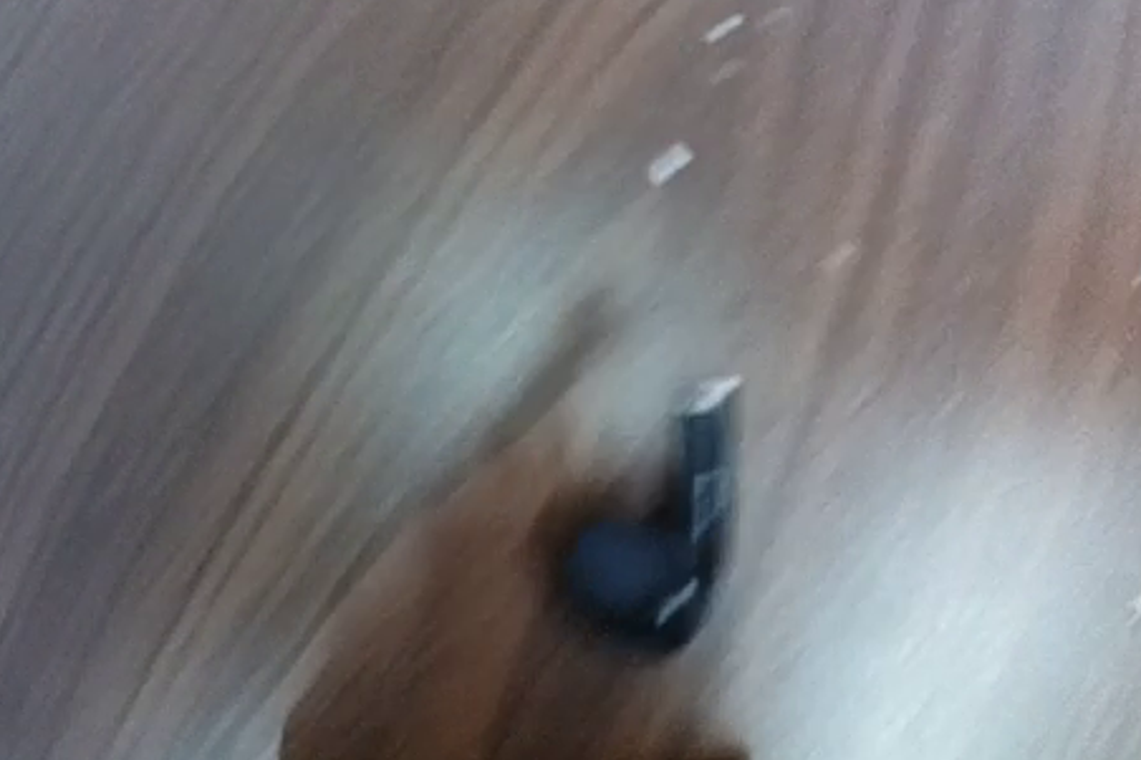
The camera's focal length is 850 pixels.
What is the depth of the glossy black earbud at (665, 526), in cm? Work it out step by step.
Real span ≈ 3.4 cm
Edge pixels: (611, 635), (737, 382)
Apparent span = √((737 - 611)² + (635 - 382)²) = 283 px
Distance = focal length · real span / apparent span = 850 · 3.4 / 283 = 10.2 cm
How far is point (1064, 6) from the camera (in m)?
0.102
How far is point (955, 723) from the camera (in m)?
0.094
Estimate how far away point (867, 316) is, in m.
0.100
